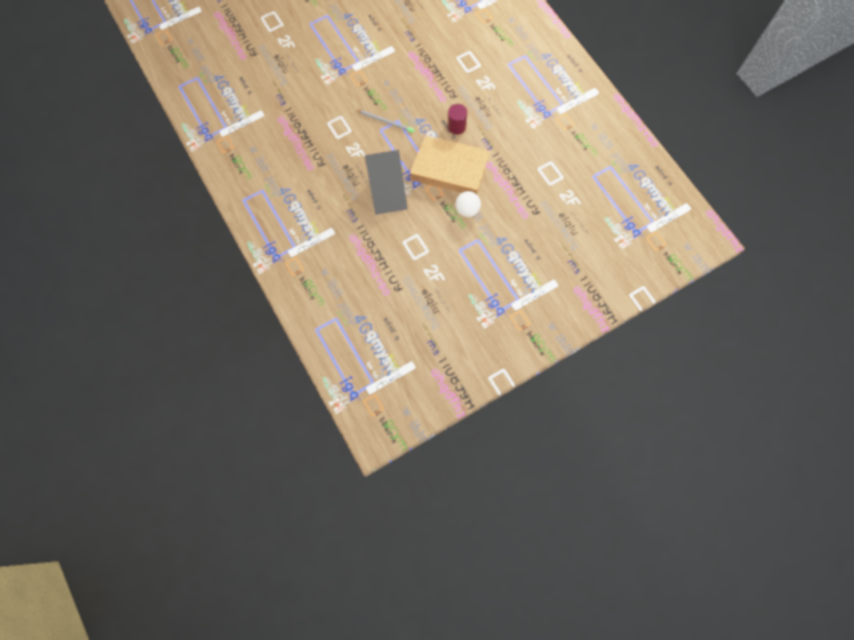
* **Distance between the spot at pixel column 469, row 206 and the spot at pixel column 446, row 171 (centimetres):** 9.0
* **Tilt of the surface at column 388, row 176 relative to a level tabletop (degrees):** 55
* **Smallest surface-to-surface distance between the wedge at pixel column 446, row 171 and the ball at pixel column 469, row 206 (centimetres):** 0.8
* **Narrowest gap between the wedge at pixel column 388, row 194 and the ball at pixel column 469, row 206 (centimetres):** 8.7
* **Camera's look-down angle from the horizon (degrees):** 73
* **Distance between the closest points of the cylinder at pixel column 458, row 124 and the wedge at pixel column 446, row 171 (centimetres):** 1.5
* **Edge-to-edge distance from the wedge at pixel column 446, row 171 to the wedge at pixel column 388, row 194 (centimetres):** 1.4
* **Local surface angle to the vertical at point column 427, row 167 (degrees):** 75
